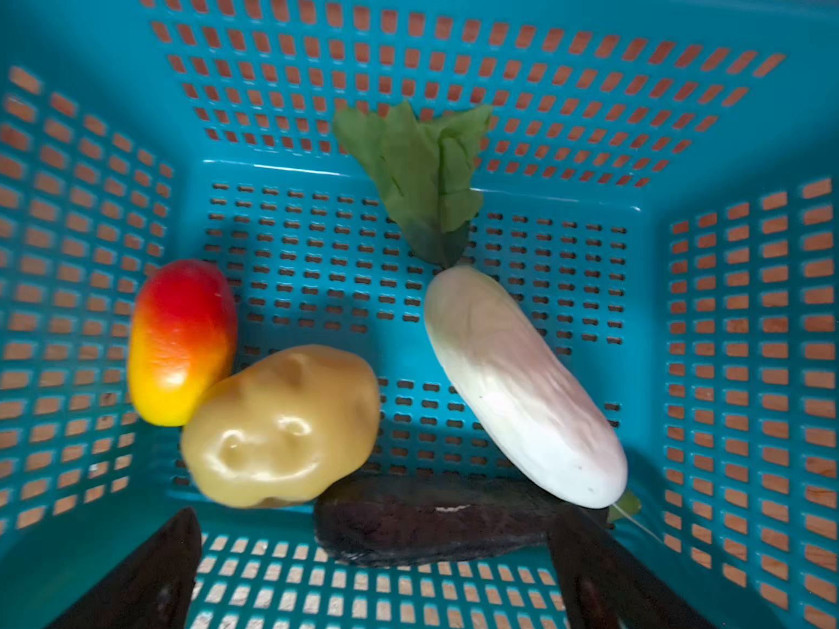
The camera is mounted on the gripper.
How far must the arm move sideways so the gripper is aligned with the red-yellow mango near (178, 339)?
0.091 m to the left
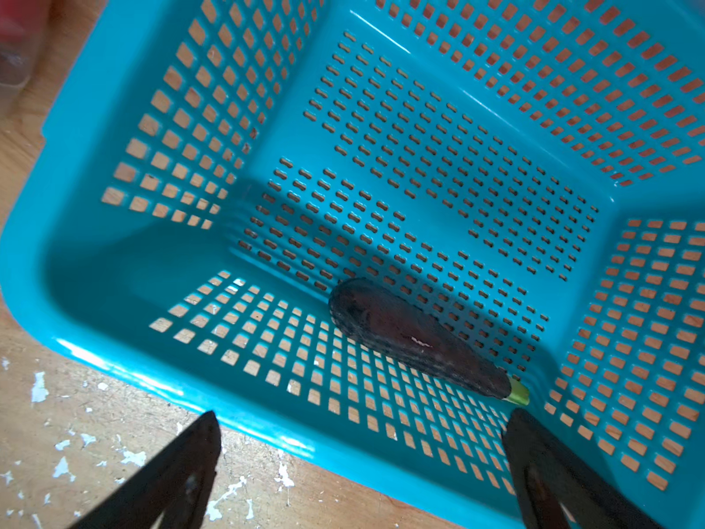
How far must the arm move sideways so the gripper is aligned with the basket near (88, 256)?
0.111 m to the left
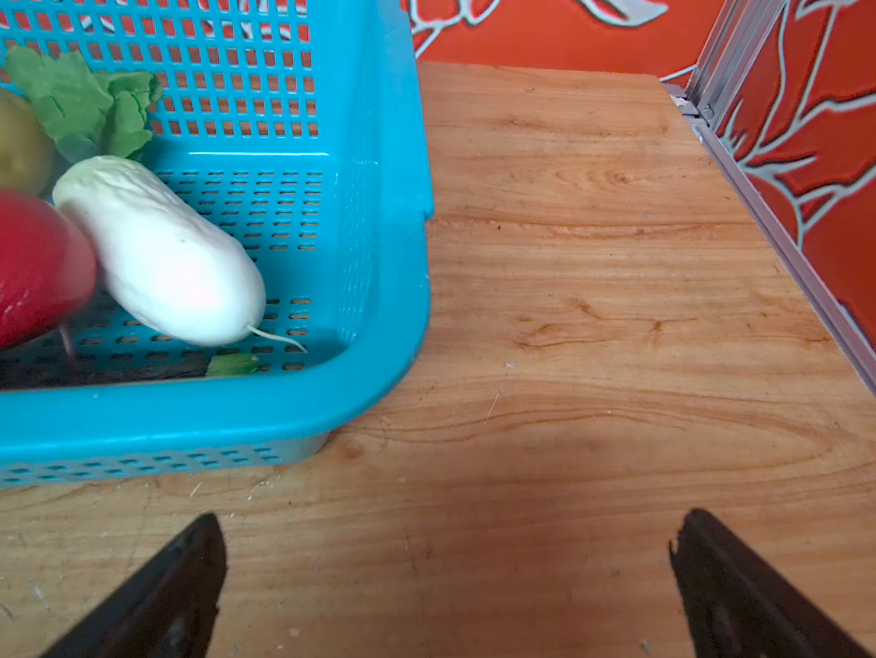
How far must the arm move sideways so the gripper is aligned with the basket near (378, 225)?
0.020 m to the left
